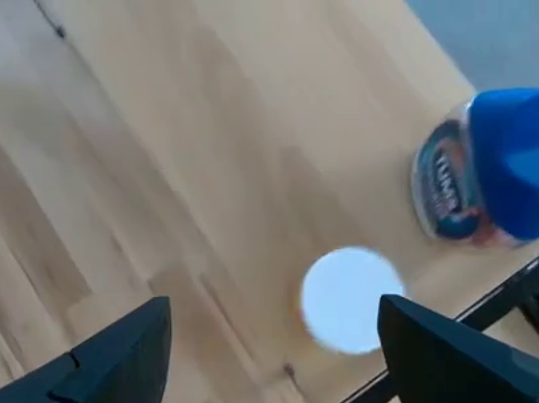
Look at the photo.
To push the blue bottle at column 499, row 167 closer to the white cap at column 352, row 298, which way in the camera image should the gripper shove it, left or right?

left

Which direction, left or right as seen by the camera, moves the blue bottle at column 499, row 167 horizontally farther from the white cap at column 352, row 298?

right

